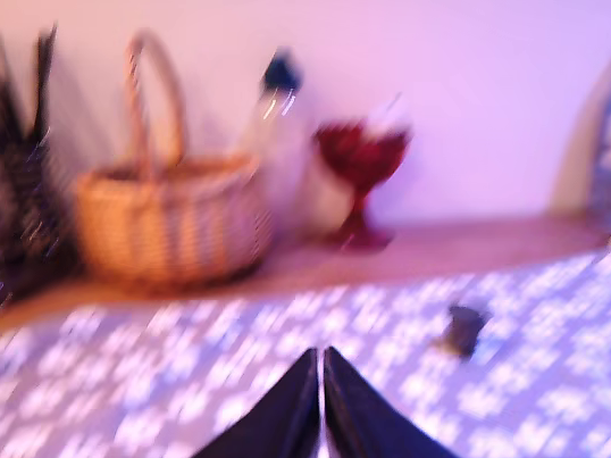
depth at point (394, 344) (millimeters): 459
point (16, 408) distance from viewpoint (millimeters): 391
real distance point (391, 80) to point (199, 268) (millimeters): 358
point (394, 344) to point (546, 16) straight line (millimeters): 500
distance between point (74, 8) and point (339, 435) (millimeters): 657
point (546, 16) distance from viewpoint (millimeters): 686
